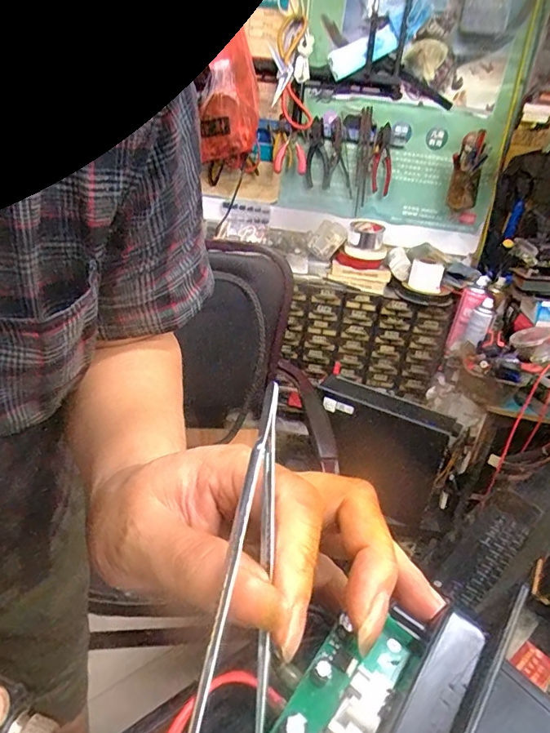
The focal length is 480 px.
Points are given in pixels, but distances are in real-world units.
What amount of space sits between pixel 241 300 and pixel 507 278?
2.121ft

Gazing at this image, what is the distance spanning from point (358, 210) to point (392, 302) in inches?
10.89

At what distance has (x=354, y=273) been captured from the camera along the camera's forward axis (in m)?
1.244

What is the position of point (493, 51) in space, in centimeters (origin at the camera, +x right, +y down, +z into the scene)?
(51.5, -74.4, 113.4)

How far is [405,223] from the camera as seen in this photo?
4.181ft

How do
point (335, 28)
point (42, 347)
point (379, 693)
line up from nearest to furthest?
point (379, 693) → point (42, 347) → point (335, 28)

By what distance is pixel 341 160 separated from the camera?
123.3cm

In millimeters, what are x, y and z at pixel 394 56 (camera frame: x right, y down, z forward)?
(280, -726, 1128)

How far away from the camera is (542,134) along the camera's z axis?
1.035 m

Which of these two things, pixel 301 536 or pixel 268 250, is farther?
pixel 268 250

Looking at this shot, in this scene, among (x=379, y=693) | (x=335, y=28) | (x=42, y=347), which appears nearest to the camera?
(x=379, y=693)

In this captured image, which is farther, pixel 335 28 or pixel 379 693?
pixel 335 28

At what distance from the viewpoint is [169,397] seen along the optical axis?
14.61 inches

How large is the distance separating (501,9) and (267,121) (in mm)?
564

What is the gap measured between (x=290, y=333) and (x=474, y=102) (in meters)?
0.714

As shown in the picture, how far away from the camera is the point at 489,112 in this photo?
1.215m

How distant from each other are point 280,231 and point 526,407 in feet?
2.449

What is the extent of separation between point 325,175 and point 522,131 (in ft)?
1.541

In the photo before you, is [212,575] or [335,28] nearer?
[212,575]

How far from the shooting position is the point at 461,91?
45.84 inches

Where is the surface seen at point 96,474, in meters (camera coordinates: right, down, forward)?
(-0.100, 0.060, 0.269)

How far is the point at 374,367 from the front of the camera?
1305 mm

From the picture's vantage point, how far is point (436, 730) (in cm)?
13.0
